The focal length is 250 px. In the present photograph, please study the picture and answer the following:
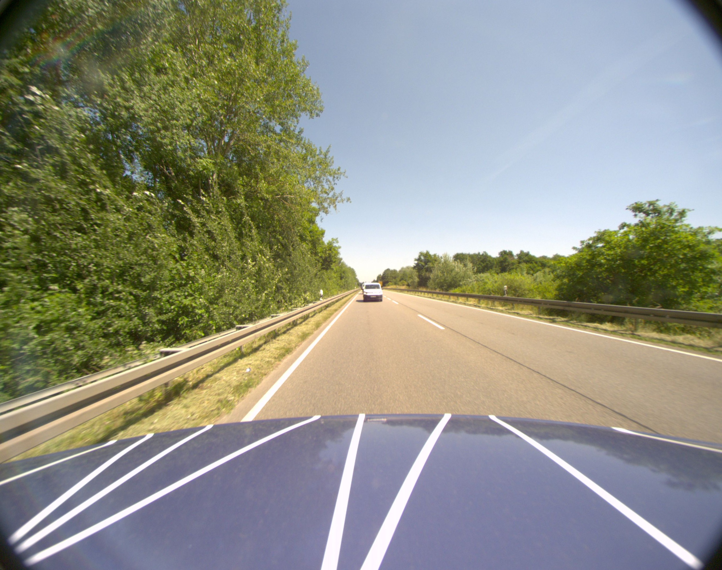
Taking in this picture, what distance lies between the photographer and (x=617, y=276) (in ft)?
35.6

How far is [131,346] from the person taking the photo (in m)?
5.70

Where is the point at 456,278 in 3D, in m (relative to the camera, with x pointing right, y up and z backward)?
(15.10, 1.49, -40.59)

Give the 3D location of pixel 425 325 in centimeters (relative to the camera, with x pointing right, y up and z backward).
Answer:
(253, -150, -1021)

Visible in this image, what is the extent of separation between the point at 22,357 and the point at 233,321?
207 inches

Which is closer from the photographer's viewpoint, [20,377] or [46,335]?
[20,377]

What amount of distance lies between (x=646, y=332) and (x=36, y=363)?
43.4 ft

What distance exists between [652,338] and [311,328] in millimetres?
9950

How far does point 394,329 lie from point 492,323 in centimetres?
406

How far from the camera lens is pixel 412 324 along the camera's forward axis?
10542 millimetres

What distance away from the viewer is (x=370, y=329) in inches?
370

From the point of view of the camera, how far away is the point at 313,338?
8.06 metres

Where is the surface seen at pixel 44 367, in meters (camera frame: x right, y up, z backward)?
(-5.13, -1.28, -4.09)

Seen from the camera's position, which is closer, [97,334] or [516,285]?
[97,334]

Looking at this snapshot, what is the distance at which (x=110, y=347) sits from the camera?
5.59 meters

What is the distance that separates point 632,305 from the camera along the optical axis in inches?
375

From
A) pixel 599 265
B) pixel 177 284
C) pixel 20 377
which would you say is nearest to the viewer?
pixel 20 377

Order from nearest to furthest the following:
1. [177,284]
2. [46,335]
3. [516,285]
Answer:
[46,335] < [177,284] < [516,285]

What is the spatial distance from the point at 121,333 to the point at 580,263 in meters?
15.5

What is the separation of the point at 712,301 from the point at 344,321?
46.9ft

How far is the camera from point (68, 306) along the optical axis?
15.8ft

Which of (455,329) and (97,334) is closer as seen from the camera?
(97,334)

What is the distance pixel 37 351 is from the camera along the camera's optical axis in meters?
3.59
